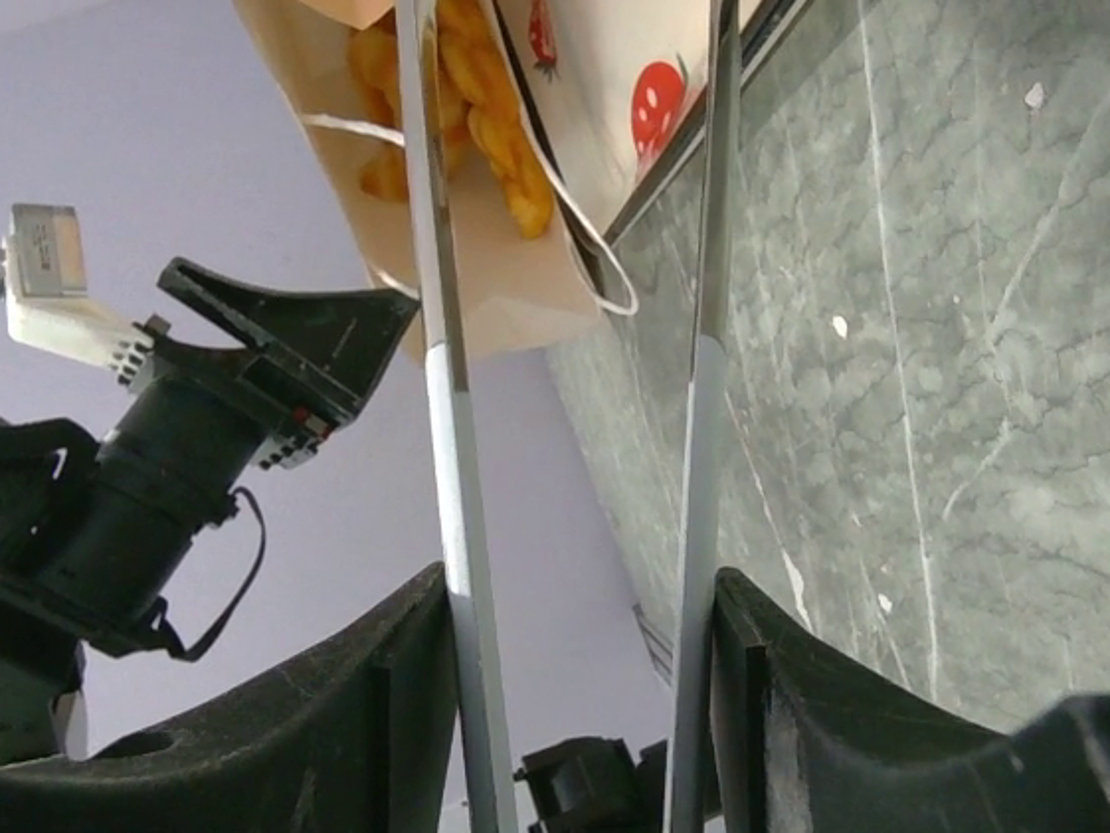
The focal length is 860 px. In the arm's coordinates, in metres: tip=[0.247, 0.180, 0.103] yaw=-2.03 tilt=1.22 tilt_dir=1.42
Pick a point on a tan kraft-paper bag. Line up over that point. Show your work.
Tan kraft-paper bag: at (523, 287)
Going straight down, the gripper lands at: (1057, 403)
Offset right in the image ≈ -0.261 m
Offset up in the image ≈ -0.277 m (measured parallel to the ground, though from here the point appears above the landing spot)
Image right, in the arm's axes = (cos(yaw), sin(yaw)) = (cos(-2.03), sin(-2.03)) = (-0.443, -0.896)
Image up, in the arm's axes = (-sin(yaw), cos(yaw)) = (0.896, -0.443)
Move = offset right * image right + offset up * image up = -0.261 * (-0.443, -0.896) + (-0.277) * (0.896, -0.443) = (-0.133, 0.357) m
Target = tip + move = (0.247, 0.180) + (-0.133, 0.357) = (0.114, 0.537) m
Length of the move = sqrt((-0.133)^2 + 0.357^2) = 0.381 m
Already lined up (within 0.02 m)? 0.381 >= 0.02, so no
